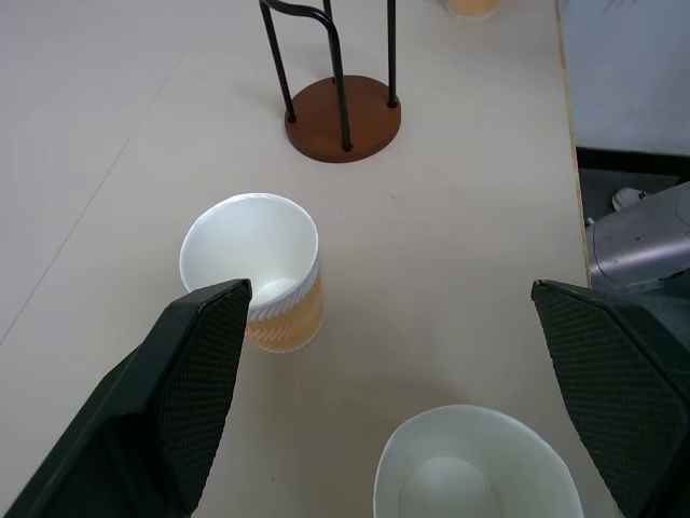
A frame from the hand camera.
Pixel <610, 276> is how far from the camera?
about 498 mm
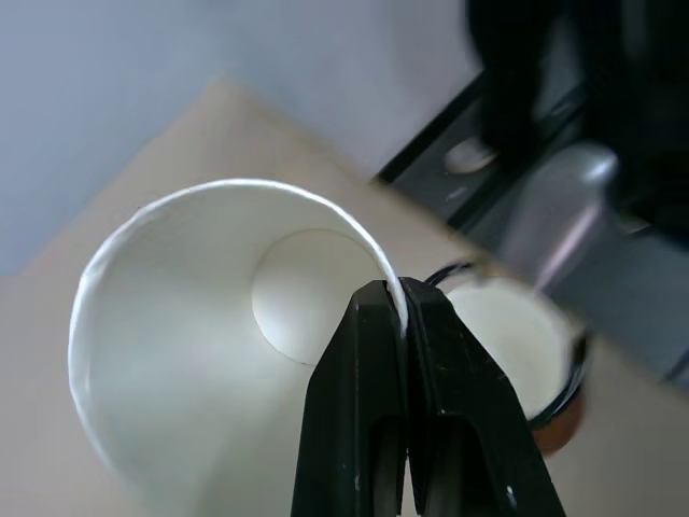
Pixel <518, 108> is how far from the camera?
about 960 mm
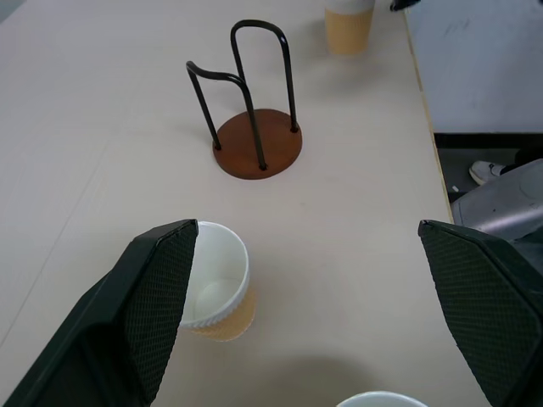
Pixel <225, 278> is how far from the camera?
about 293 mm
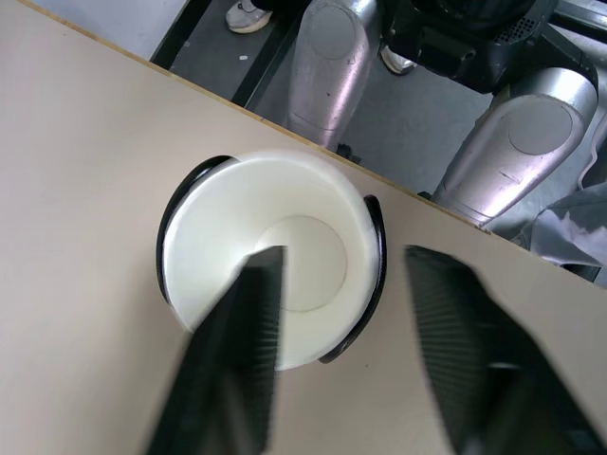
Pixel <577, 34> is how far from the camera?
about 946 mm
